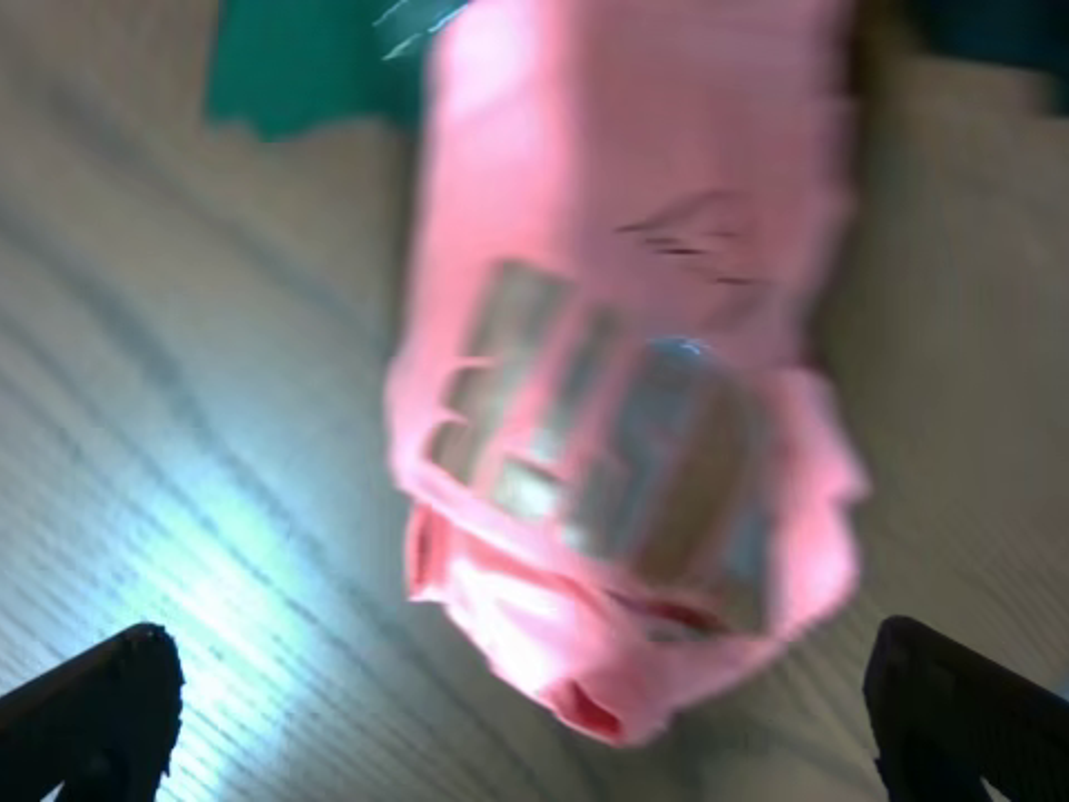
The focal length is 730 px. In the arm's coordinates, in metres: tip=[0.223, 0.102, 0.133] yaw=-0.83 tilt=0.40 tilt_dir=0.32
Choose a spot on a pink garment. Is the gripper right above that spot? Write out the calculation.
Pink garment: pixel (626, 424)
Spot straight below the gripper: (438, 488)
Error right in the image ≈ 0.048 m
Error up in the image ≈ 0.018 m
Image right, in the arm's axes = (cos(yaw), sin(yaw)) = (cos(-0.83), sin(-0.83)) = (0.675, -0.738)
Image up, in the arm's axes = (-sin(yaw), cos(yaw)) = (0.738, 0.675)
Move = error right · image right + error up · image up = 0.048 · (0.675, -0.738) + 0.018 · (0.738, 0.675) = (0.046, -0.023) m
Target = tip + move = (0.223, 0.102) + (0.046, -0.023) = (0.269, 0.079) m
Distance to move = √(0.046² + (-0.023)²) = 0.051 m
Lined up (within 0.02 m)? 0.051 ≥ 0.02, so no
